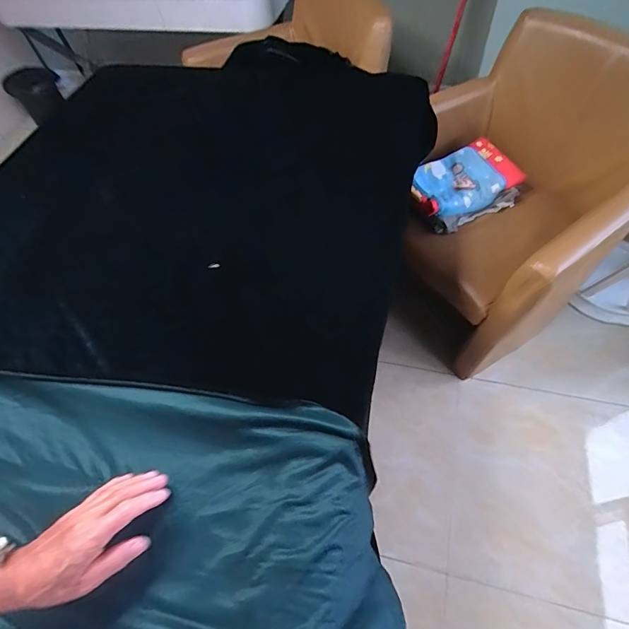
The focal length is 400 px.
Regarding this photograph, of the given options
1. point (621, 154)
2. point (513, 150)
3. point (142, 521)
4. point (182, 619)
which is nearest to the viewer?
point (182, 619)

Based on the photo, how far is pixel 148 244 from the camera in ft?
2.851

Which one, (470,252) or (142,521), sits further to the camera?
(470,252)

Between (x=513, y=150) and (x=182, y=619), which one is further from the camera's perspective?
(x=513, y=150)

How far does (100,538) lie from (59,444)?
209 millimetres

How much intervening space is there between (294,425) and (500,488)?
961mm

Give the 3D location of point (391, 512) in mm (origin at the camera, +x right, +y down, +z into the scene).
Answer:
(229, 585, 1175)

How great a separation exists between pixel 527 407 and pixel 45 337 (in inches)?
52.83

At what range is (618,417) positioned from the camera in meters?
1.280

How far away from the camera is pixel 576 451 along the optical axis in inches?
47.98

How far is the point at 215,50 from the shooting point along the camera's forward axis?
1449 mm

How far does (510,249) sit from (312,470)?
90.5 cm

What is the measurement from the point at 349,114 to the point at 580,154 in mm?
663

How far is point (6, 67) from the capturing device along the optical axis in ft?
6.937

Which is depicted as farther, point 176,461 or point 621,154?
point 621,154

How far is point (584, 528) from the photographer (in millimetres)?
1122

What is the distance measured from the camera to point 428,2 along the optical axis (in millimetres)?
1475

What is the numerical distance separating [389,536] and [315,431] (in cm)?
78.9

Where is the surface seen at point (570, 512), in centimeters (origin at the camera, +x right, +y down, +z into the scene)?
(74.5, 57.4, 115.3)

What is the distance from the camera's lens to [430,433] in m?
1.294

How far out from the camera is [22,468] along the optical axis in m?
0.572

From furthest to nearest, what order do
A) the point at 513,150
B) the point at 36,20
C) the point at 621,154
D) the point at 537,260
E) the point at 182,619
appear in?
1. the point at 36,20
2. the point at 513,150
3. the point at 621,154
4. the point at 537,260
5. the point at 182,619

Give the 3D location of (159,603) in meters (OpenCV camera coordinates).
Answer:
(-0.183, 0.342, 0.468)
